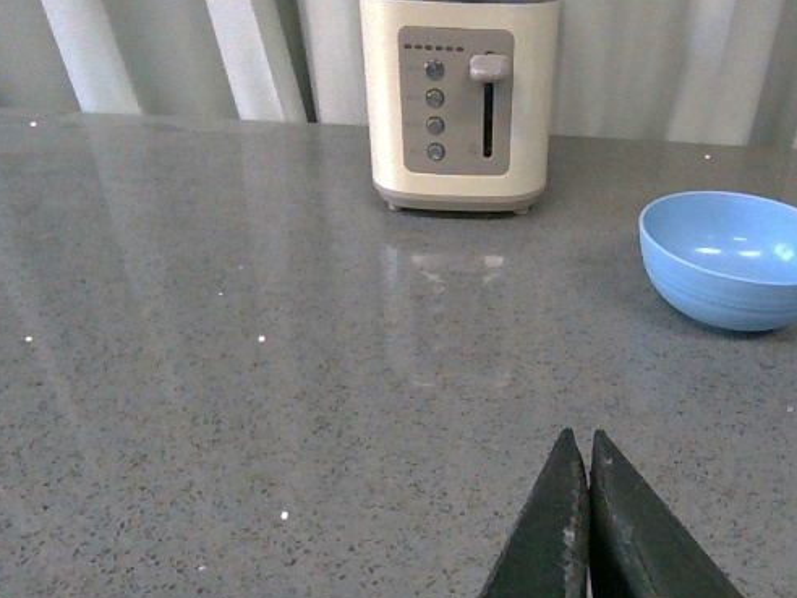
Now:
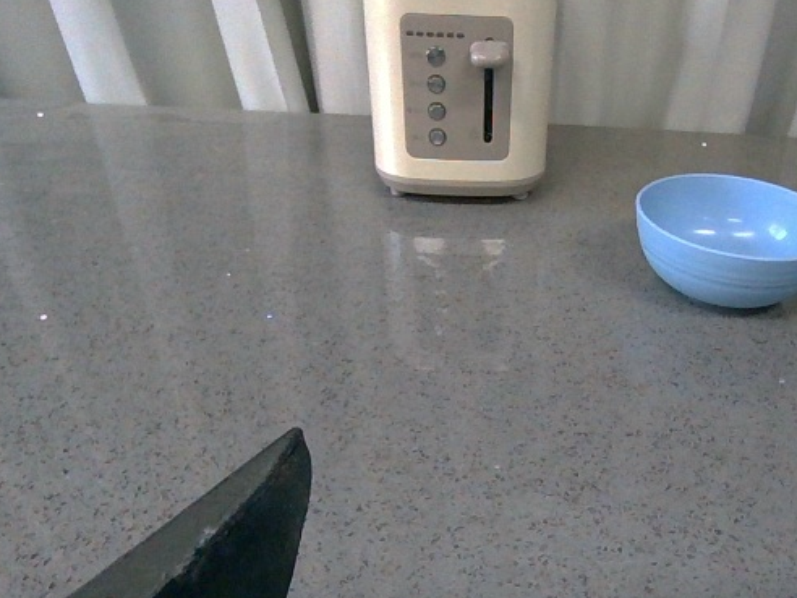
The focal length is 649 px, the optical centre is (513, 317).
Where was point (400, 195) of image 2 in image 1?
[398, 209]
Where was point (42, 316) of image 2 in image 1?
[27, 338]
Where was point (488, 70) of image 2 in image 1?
[488, 84]
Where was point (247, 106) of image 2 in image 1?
[243, 115]
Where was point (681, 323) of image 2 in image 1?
[685, 346]
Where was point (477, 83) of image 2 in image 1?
[476, 97]
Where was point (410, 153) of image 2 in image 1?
[408, 167]
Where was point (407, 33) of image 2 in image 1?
[405, 46]
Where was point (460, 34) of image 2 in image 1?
[460, 48]
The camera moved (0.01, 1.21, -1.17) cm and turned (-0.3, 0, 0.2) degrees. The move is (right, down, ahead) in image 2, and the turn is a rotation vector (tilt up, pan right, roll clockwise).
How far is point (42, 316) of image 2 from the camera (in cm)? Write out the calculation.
Same point in image 1: (27, 338)
Lens distortion: small
With the camera's turn undone = (27, 338) rotated by (0.3, 0, -0.2) degrees = (27, 336)
Disparity in y = 336 - 316 = 20 px
Pixels from centre = 336 - 317 = 19 px
Depth = (focal length * move down - pixels from centre * move ahead) / disparity = (649 * 1.21 - 19 * (-1.17)) / 20 = (785.29 - (-22.23)) / 20 = 807.52 / 20 = 40.4 cm
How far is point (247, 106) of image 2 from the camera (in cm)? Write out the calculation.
Same point in image 1: (243, 115)
Lens distortion: small
With the camera's turn undone = (243, 115) rotated by (0.3, 0, -0.2) degrees = (242, 112)
Disparity in y = 112 - 106 = 6 px, too small to triangulate
Depth: about 78.5 cm
